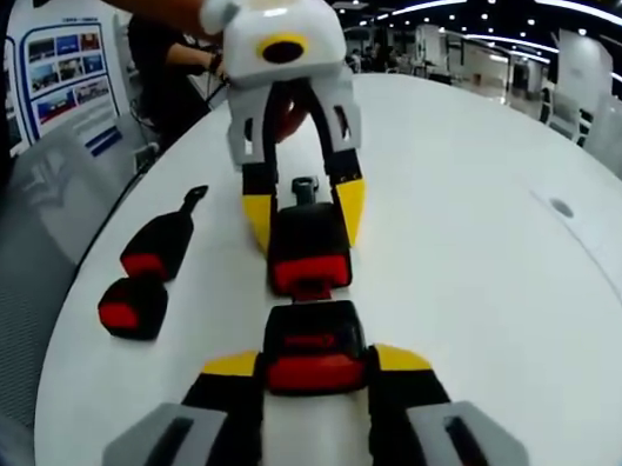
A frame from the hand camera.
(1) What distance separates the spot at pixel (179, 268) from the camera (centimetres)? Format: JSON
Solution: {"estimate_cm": 18.9}
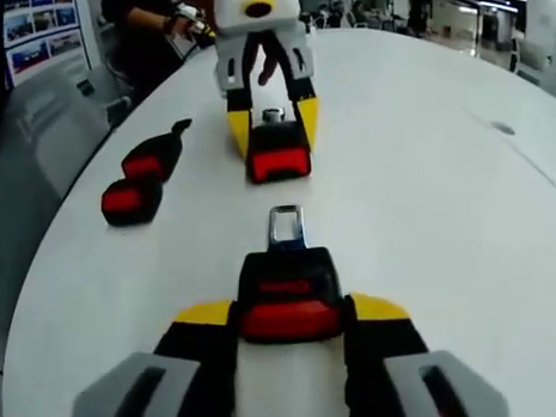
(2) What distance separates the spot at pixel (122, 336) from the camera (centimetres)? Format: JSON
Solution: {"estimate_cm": 12.2}
